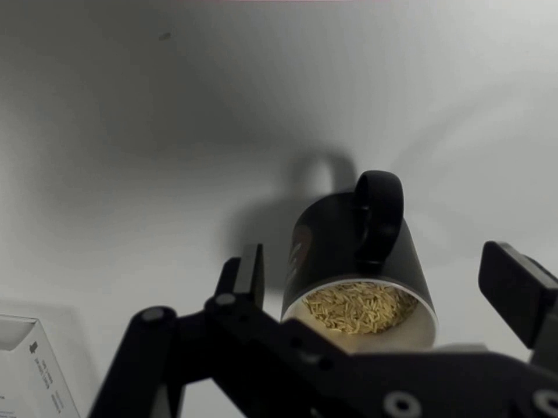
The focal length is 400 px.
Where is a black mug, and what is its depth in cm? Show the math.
Pixel: (353, 244)
Edges: (286, 289), (416, 255)
Size in pixels = √((416 - 286)² + (289 - 255)²) = 134 px
Real size ≈ 8.0 cm
Depth = focal length × real size / size in pixels = 400 × 8.0 / 134 = 23.9 cm
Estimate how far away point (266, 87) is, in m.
0.245
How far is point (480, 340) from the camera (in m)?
0.345
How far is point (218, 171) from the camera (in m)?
0.279
